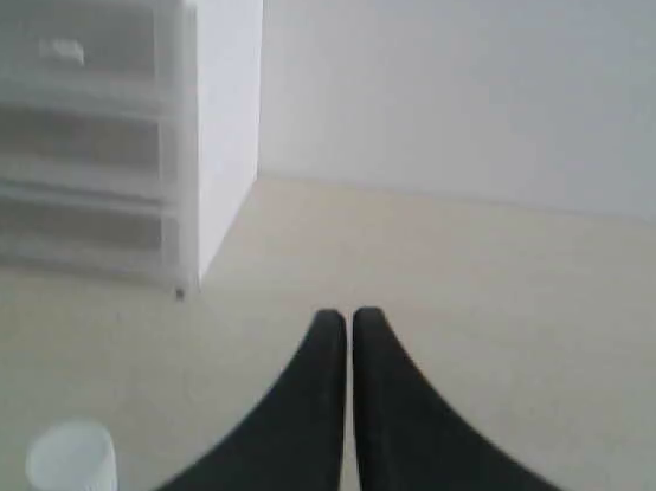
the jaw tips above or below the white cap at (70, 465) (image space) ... above
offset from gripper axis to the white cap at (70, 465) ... left 5 inches and down 5 inches
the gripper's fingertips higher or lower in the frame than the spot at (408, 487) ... higher
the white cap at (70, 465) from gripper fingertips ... 8 inches
